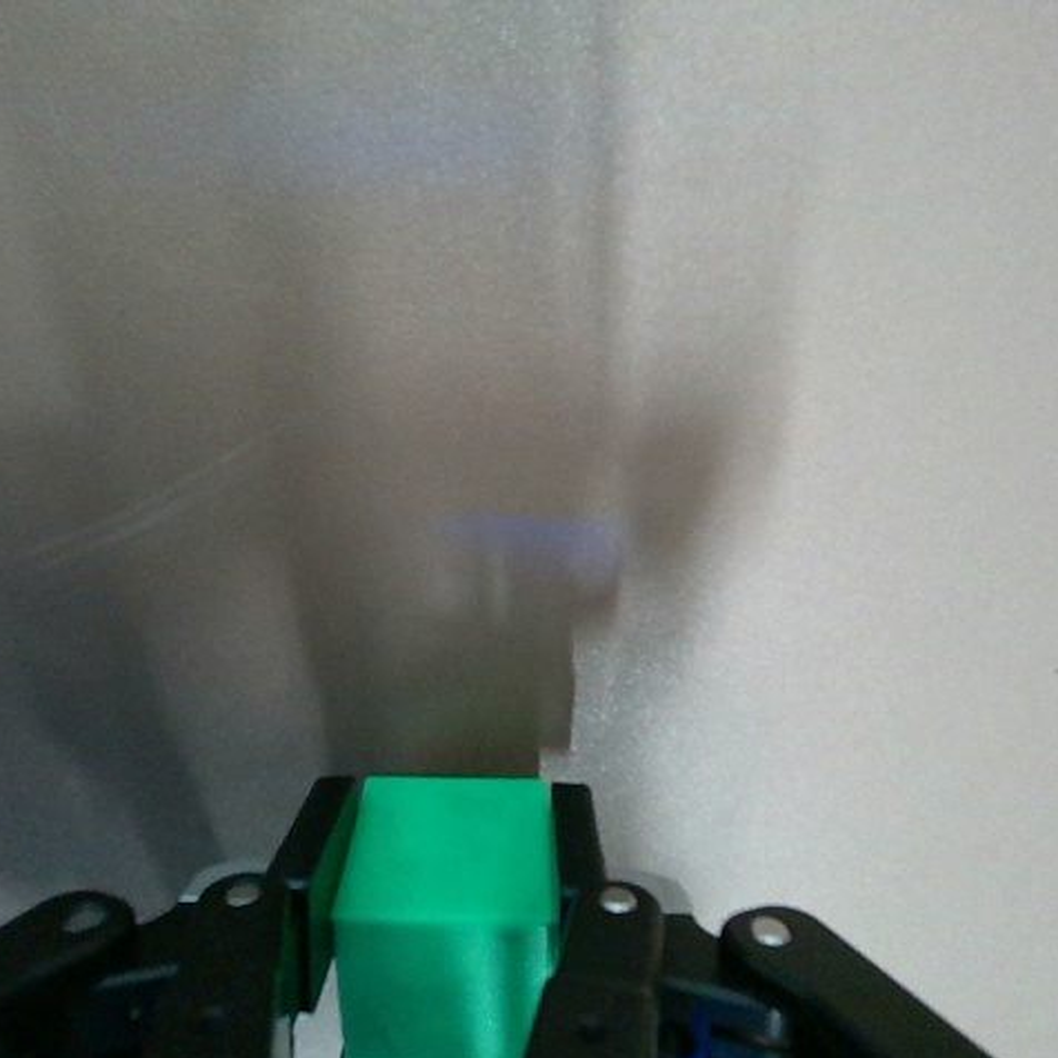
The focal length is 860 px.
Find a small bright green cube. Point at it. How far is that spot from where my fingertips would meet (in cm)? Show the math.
Where the fingertips would meet: pixel (450, 868), depth ~ 16.4 cm
Small bright green cube: pixel (445, 905), depth ~ 12.1 cm
Ahead = object depth - fingertip depth = 12.1 - 16.4 = -4.3 cm
Right of the fingertips ~ 0.2 cm
Down from the fingertips ~ -1.1 cm
Distance = sqrt(ahead**2 + right**2 + down**2) = sqrt((-4.3)**2 + 0.2**2 + (-1.1)**2) = 4.4 cm
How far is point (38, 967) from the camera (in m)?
0.100
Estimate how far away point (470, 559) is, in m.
0.152
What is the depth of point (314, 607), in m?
0.157
